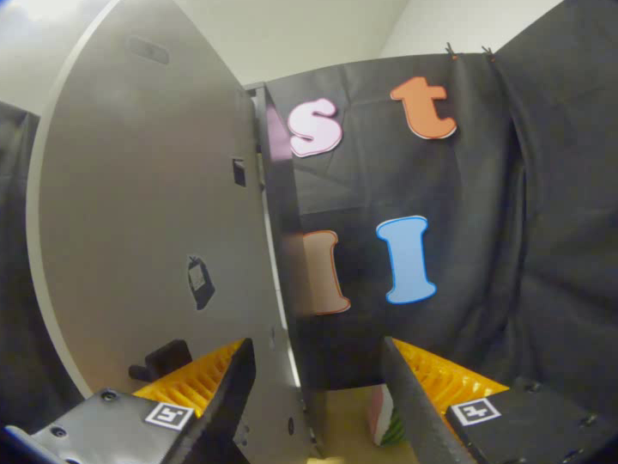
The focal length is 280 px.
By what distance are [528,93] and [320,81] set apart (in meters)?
0.743

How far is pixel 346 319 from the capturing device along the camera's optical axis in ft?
2.818

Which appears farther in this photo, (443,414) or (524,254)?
(524,254)

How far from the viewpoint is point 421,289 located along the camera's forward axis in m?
0.806

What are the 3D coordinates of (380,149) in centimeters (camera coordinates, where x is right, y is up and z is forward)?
(22.5, 29.9, 83.9)

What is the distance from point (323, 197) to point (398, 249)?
0.301 m

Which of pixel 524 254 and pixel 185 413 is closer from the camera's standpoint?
pixel 185 413

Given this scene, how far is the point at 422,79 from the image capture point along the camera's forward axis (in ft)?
2.606

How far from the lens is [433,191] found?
0.804 metres

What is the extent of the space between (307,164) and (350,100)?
0.305 m

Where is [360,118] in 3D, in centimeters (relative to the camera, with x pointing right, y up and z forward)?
(16.8, 43.4, 85.4)

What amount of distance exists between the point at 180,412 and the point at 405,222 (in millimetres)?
827

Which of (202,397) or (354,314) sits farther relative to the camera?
(354,314)

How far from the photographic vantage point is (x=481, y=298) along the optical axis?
0.762 metres

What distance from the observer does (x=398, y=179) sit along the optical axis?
2.712 feet

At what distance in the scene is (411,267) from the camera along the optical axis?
0.811m

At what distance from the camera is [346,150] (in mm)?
866
